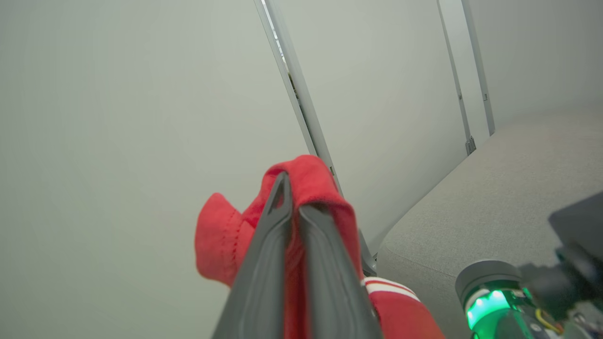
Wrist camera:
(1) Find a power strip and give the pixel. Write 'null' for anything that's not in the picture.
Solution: null
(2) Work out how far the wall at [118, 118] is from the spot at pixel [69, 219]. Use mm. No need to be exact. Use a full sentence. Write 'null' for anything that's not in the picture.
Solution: The Euclidean distance from the wall at [118, 118] to the spot at pixel [69, 219] measures 233 millimetres.
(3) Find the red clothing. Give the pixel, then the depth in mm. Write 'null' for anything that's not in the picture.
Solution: [310, 174], 99 millimetres
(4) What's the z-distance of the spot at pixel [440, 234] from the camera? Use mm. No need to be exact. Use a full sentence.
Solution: From the viewpoint of this photo, the spot at pixel [440, 234] is 534 millimetres away.
